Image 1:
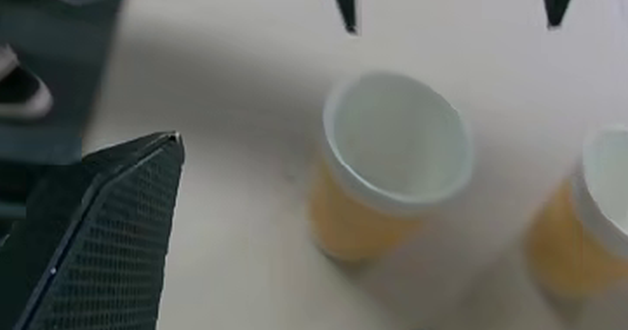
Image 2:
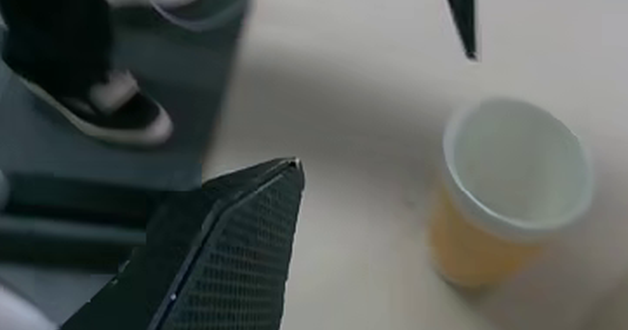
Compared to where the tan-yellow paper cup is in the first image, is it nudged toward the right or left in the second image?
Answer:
right
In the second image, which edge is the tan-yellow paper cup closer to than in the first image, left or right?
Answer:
right
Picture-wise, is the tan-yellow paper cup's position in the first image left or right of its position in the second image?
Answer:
left
